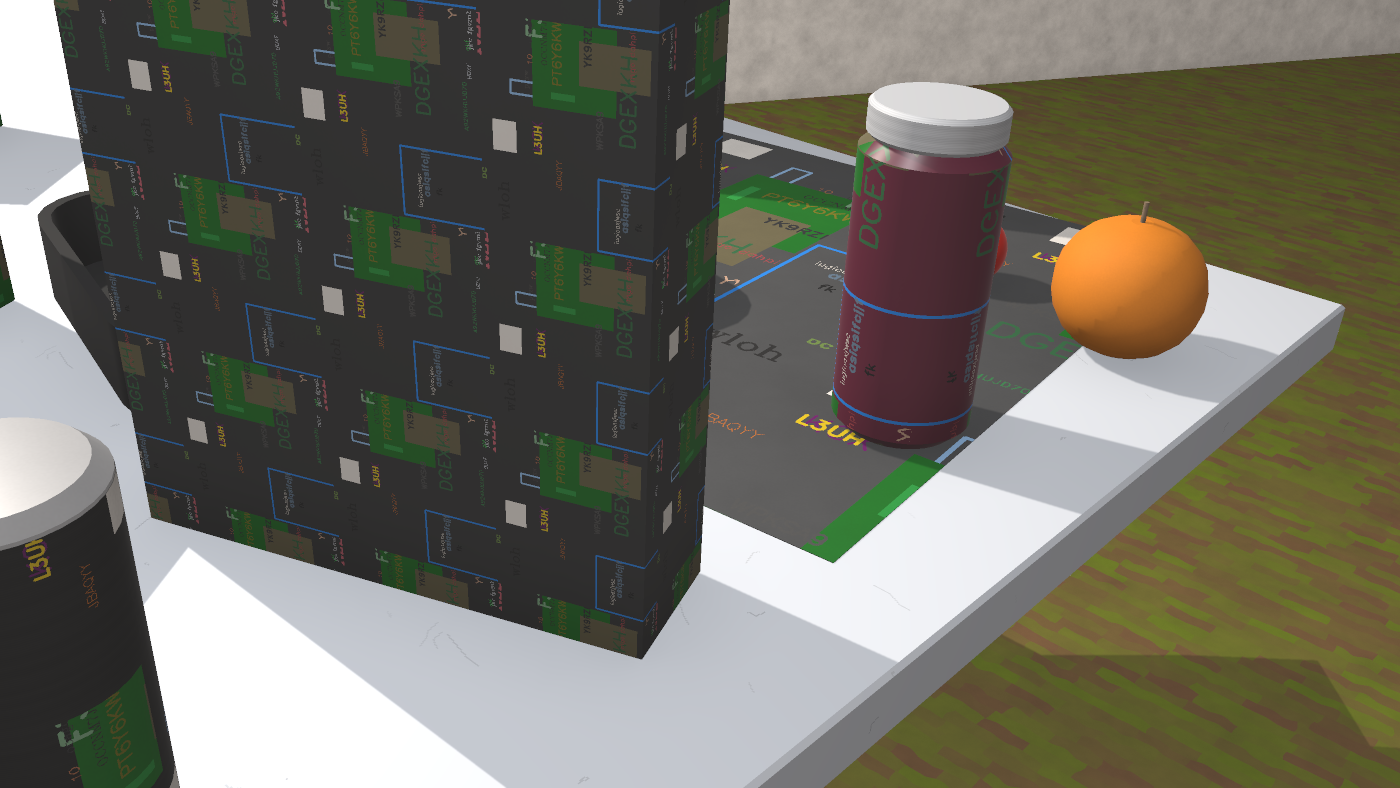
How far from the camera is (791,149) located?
3.064ft

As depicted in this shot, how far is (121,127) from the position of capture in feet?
1.377

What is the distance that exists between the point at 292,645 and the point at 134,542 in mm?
92

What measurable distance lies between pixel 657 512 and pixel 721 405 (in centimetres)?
18.0

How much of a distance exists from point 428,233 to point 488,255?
0.021 m

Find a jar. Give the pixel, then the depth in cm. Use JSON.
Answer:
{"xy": [920, 261], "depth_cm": 52.2}

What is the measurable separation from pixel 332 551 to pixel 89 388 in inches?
7.58

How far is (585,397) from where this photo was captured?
40.0 centimetres

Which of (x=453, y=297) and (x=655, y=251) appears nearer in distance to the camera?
(x=655, y=251)

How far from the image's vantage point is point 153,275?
1.454 feet

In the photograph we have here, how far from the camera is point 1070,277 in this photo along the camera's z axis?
2.084ft

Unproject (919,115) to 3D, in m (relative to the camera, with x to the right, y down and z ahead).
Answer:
(0.084, -0.107, 0.501)

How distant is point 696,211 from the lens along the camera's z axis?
39.6cm

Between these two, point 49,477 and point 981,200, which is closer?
point 49,477

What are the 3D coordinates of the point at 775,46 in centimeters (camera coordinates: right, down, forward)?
(18.5, -85.2, 320.7)

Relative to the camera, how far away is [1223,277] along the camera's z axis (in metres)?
0.758

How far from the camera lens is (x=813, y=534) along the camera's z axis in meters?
0.509

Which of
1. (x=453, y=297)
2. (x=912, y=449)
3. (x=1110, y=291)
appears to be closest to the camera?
(x=453, y=297)
